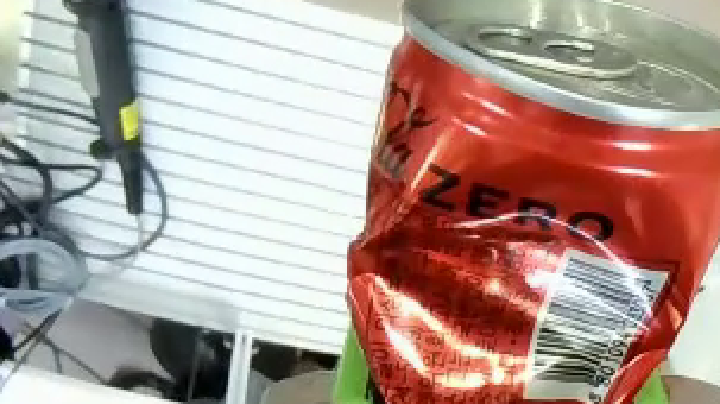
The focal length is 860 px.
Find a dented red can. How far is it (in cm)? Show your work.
Position in the image: (526, 293)
Endpoints: (347, 276), (669, 350)
Size in the image = sqrt((669 - 347)^2 + (350 - 276)^2) = 330 px
Actual size: about 4.6 cm
Depth = focal length * actual size / size in the image = 860 * 4.6 / 330 = 12.0 cm
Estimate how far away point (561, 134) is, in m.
0.104
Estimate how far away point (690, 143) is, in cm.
10.6
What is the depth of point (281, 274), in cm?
93.2
